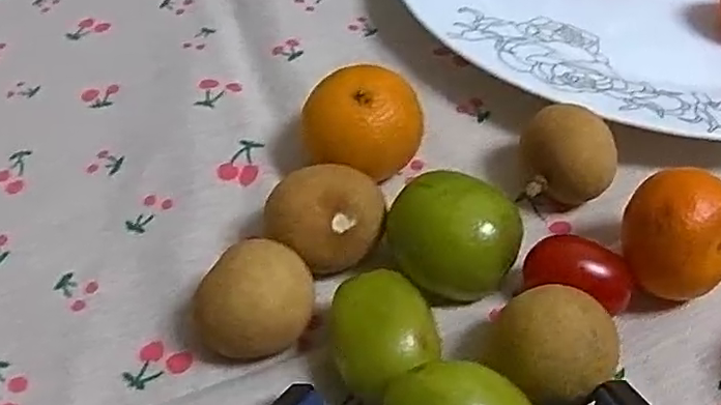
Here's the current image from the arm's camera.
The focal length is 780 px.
Prompt: If the aim is to nudge the tan fruit @ column 327, row 210 so it ends up nearer the green fruit @ column 454, row 229, should the gripper contact the tan fruit @ column 327, row 210 on its left or right side from the camera's perspective?
(1) right
(2) left
Response: 2

Prompt: Turning the image 90 degrees counterclockwise, in which half would the white plate @ column 644, row 51 land, top or bottom?
(1) top
(2) bottom
Response: 1

Prompt: Putting the green fruit @ column 454, row 229 into the spot the tan fruit @ column 327, row 210 currently occupies means moving it which way in the image, right or left?
(1) right
(2) left
Response: 2

Prompt: Which way should the camera pan to bring the white plate @ column 644, row 51 to the middle of the frame: right or left?
(1) right
(2) left
Response: 1

